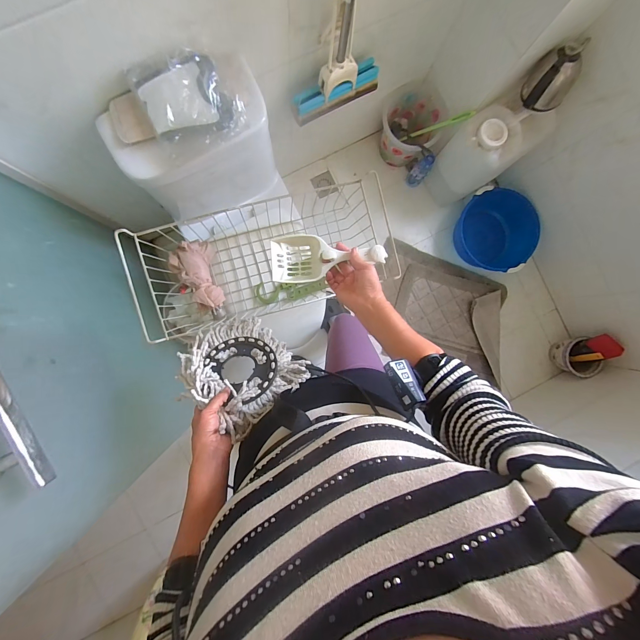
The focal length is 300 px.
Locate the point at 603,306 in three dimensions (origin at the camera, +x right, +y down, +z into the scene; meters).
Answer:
(1.213, -0.060, 1.281)

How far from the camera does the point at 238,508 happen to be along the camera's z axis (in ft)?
0.925

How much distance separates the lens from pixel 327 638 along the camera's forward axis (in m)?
0.166

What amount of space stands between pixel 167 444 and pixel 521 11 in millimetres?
1463

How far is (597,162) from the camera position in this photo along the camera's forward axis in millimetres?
1069

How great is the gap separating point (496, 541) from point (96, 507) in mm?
629

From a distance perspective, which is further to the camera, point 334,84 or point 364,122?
point 364,122

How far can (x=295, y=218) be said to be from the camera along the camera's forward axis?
956mm

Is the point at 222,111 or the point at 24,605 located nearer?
the point at 222,111

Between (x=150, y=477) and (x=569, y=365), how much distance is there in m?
2.125

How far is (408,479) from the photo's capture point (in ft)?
0.772

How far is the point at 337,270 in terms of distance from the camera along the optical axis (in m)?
0.624

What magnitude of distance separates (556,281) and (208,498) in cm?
167.9

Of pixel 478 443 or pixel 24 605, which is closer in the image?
pixel 478 443

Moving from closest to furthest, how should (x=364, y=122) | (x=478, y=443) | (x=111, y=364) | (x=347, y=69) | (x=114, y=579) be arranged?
(x=478, y=443) < (x=111, y=364) < (x=347, y=69) < (x=364, y=122) < (x=114, y=579)

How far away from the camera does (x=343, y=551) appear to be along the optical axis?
20.5 centimetres

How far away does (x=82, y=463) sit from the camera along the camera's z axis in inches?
20.36

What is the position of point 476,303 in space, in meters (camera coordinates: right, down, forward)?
(0.734, -0.076, 1.400)

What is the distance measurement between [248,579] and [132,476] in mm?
534

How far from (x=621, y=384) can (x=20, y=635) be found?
9.229 ft

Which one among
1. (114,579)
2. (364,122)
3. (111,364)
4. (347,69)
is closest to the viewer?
(111,364)

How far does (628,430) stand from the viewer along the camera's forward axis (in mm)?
1220

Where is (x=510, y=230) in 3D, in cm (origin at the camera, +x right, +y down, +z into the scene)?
(87.2, -40.9, 137.1)
